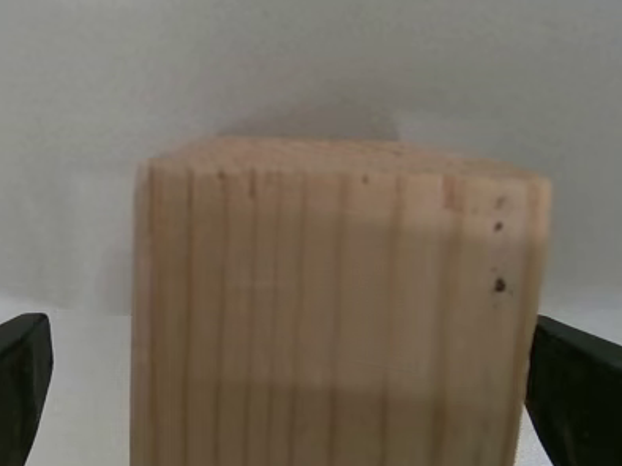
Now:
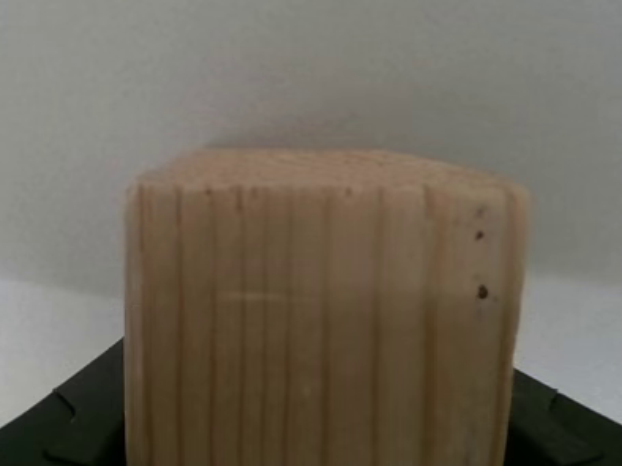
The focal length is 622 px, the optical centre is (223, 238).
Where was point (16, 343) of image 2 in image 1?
hidden
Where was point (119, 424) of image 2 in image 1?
on the gripper
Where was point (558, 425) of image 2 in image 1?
on the gripper
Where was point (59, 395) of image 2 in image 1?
on the gripper
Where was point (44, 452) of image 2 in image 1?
on the gripper
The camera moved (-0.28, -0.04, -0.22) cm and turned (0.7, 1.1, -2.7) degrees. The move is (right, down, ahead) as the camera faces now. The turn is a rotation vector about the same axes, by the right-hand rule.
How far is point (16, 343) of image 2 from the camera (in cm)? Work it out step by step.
Same point in image 1: hidden, so can't triangulate
Depth ≈ 12.9 cm
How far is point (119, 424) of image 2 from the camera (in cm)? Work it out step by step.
Same point in image 1: it moves with the camera, so can't triangulate
Depth ≈ 7.0 cm
